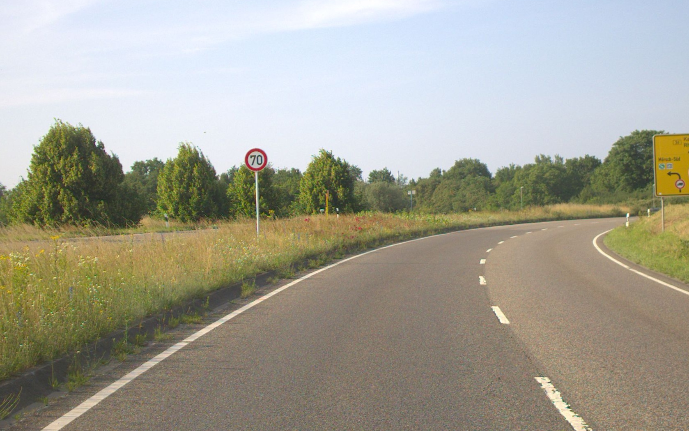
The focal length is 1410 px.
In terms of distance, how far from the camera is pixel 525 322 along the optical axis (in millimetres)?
18636

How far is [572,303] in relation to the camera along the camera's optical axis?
22.2m

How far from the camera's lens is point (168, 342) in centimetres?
1543

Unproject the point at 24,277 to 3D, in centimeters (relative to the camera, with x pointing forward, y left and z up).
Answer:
(1530, 348, -66)

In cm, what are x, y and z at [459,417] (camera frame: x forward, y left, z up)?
(1043, -85, -149)

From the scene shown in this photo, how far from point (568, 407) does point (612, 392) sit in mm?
1067

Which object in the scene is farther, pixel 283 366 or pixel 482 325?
pixel 482 325

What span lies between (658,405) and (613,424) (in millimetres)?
1175

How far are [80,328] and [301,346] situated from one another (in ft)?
9.42

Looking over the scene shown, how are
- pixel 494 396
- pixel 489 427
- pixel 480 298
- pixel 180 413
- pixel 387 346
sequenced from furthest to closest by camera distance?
1. pixel 480 298
2. pixel 387 346
3. pixel 494 396
4. pixel 180 413
5. pixel 489 427

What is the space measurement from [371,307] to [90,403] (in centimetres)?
1035

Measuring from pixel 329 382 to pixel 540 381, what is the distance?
6.30 feet

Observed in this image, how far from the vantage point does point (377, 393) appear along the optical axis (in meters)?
11.6

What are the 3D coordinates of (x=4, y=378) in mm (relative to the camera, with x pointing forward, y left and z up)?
(10527, 2540, -1211)

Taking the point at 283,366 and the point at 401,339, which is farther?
the point at 401,339

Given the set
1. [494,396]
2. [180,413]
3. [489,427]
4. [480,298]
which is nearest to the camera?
[489,427]

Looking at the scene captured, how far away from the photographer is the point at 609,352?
596 inches

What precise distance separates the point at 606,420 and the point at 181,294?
9.53 metres

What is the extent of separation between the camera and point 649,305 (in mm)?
22005

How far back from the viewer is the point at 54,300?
47.4ft

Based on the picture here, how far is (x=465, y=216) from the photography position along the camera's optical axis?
76005 millimetres

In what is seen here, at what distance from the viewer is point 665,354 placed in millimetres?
14922

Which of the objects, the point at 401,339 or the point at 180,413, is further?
the point at 401,339
